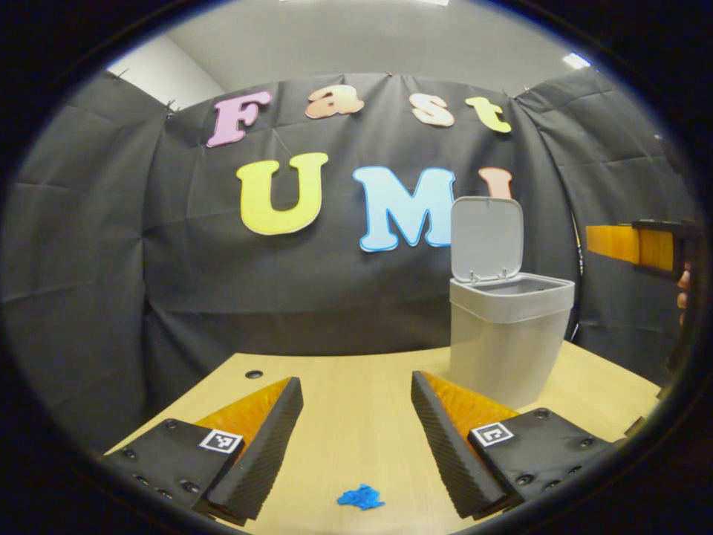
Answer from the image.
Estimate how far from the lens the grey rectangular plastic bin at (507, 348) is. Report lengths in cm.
32.2 centimetres.
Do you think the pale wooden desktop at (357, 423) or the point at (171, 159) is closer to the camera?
The pale wooden desktop at (357, 423).
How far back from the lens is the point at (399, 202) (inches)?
28.8 inches.
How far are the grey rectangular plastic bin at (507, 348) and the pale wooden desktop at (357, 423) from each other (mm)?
341 millimetres.
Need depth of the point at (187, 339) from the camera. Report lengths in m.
0.781 metres.
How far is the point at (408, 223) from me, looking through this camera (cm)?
73.4 centimetres.
